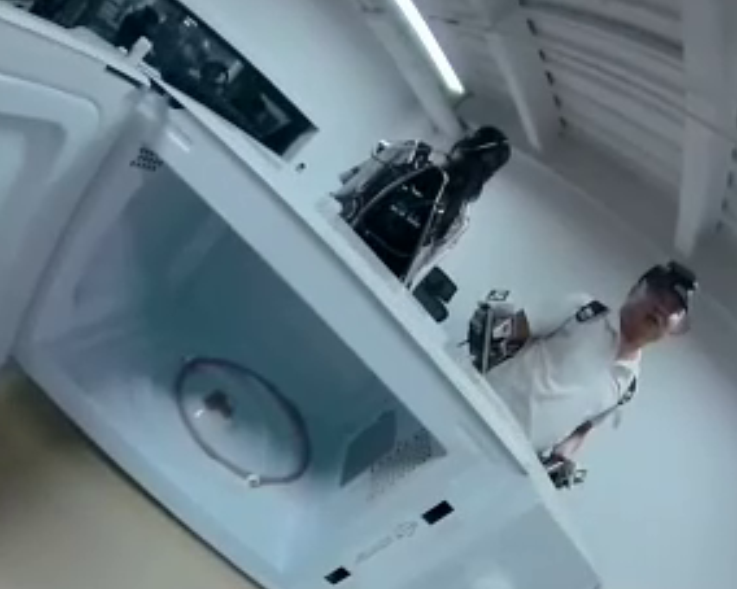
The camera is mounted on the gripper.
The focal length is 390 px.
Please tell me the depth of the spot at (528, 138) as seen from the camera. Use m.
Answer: approx. 3.791 meters
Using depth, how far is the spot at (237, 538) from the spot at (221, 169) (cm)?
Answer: approx. 27.2 centimeters
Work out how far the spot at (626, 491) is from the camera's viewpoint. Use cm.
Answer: approx. 209.7 centimeters
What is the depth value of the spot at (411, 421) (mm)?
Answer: approx. 352 millimeters
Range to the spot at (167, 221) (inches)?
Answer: approx. 14.3 inches
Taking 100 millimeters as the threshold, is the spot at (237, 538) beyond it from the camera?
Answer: yes
